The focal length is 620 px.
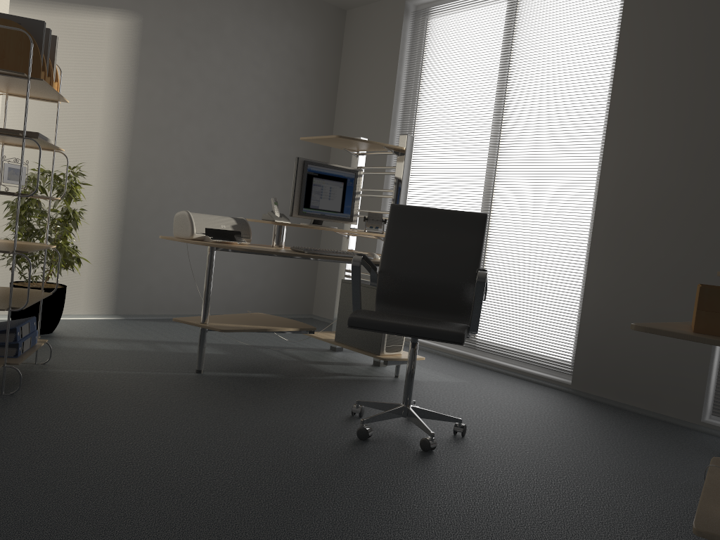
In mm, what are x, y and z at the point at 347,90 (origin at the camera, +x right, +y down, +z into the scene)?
(-117, -1710, 5934)

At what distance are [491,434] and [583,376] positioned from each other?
53.4 inches

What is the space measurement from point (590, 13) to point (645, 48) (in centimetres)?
54

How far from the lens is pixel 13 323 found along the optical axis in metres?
3.00

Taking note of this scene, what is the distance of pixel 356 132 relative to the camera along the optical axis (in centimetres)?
581

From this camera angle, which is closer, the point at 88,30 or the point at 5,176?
the point at 5,176

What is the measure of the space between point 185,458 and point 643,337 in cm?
280

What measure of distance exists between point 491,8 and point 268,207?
250 centimetres

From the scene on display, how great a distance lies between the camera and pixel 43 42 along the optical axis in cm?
288

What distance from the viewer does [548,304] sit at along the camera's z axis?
14.2ft

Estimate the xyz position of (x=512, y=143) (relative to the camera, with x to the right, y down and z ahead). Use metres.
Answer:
(1.16, -0.97, 4.75)

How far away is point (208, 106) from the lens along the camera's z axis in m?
5.17

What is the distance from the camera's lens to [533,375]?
431 centimetres

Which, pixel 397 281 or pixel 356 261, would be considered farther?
pixel 397 281

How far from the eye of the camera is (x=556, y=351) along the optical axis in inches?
173

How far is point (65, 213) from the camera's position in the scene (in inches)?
163

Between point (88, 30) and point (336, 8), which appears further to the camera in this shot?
point (336, 8)

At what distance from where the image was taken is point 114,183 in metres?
4.74

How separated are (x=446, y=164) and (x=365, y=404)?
281 centimetres

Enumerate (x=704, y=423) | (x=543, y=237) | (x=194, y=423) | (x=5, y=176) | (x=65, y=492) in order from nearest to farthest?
(x=65, y=492) < (x=194, y=423) < (x=5, y=176) < (x=704, y=423) < (x=543, y=237)

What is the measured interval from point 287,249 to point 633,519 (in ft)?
7.44

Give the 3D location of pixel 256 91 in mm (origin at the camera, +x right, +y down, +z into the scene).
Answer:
(-907, -1558, 5452)

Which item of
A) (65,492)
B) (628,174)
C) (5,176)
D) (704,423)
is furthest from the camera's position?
(628,174)
